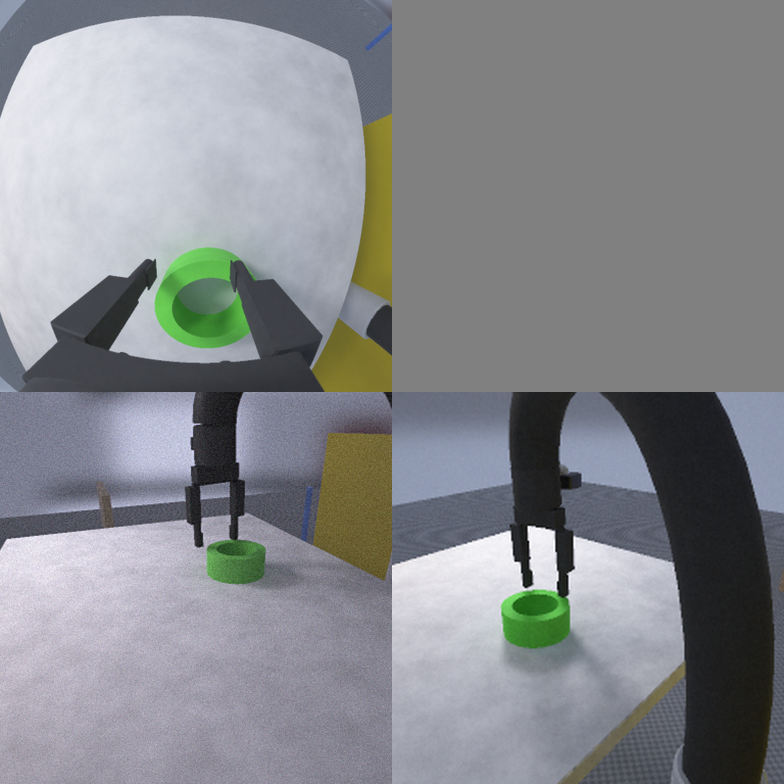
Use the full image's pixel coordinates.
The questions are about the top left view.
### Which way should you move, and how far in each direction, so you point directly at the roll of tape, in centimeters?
Shift it 0.5 cm to the left and 7.9 cm down.

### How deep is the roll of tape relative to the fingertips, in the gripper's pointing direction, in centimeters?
Estimated 2.5 cm.

